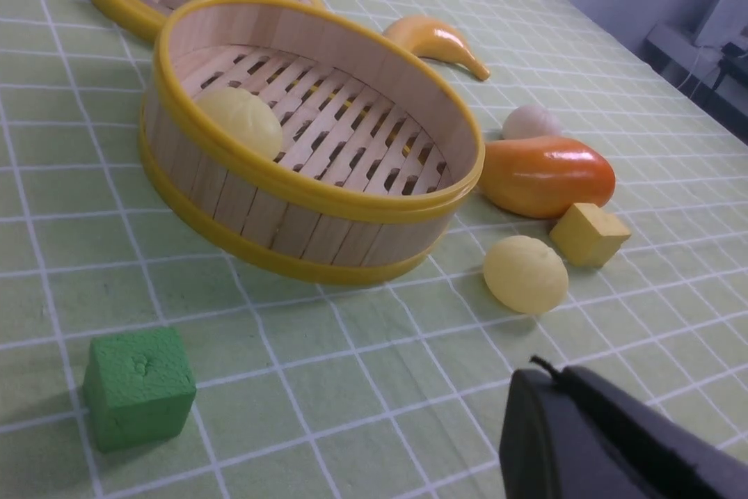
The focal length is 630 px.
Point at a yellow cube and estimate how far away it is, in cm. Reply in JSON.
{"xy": [589, 234], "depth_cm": 45.0}
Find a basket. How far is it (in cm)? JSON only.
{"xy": [332, 214], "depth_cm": 32.9}
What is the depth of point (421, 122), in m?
0.470
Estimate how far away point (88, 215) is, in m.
0.341
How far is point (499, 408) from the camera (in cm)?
34.6
